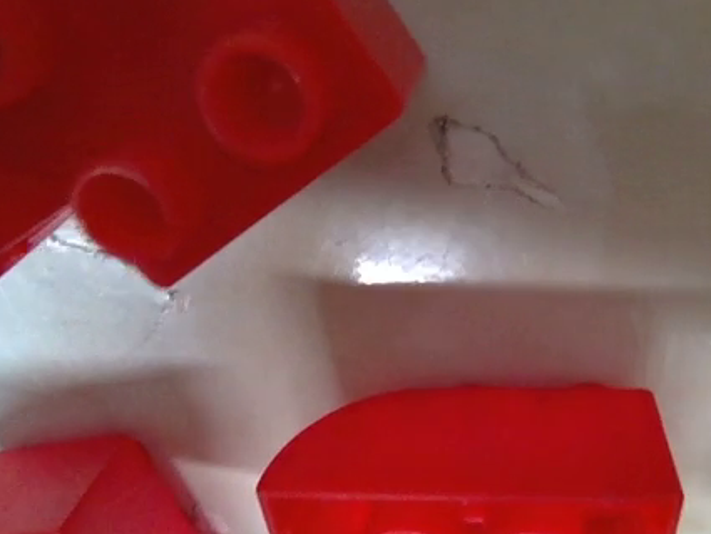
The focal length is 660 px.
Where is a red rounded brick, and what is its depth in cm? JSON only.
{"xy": [472, 528], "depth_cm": 7.8}
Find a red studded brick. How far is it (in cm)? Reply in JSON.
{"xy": [153, 76], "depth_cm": 5.1}
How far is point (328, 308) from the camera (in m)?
0.088
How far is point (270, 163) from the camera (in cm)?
5.4
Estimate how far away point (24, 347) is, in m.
0.094
